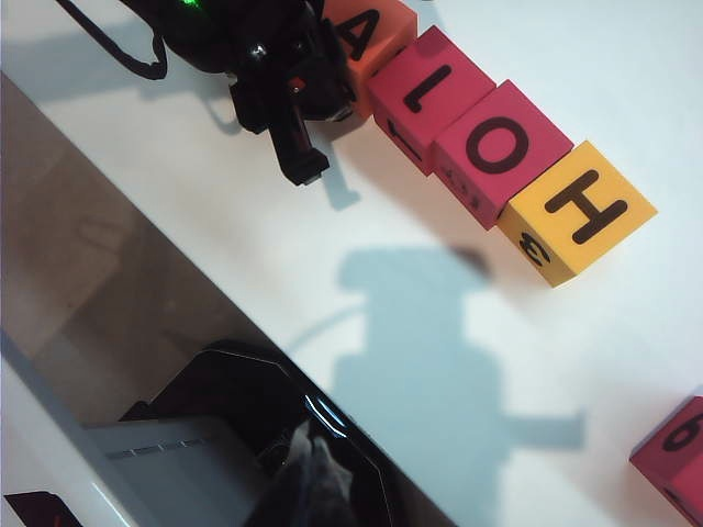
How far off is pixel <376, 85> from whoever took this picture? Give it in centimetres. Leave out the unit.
27.3
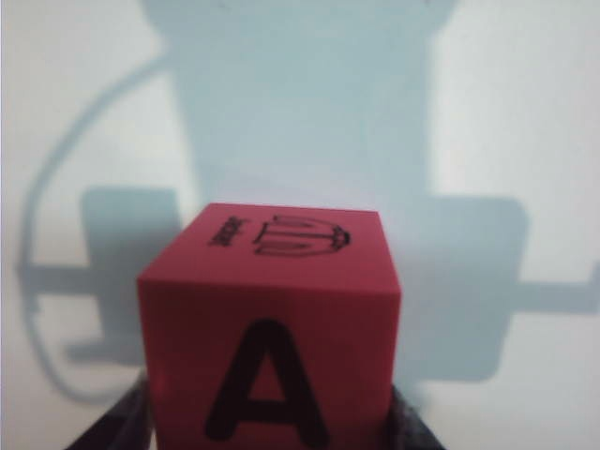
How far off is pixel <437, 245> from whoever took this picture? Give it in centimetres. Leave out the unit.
13.2
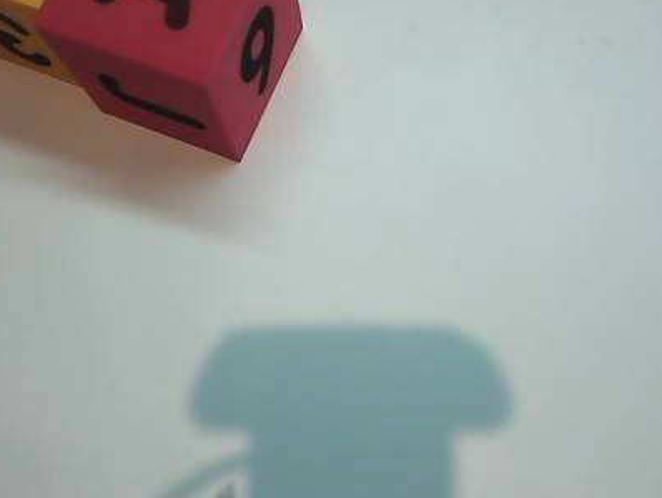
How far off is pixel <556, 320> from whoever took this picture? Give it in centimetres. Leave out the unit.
21.7
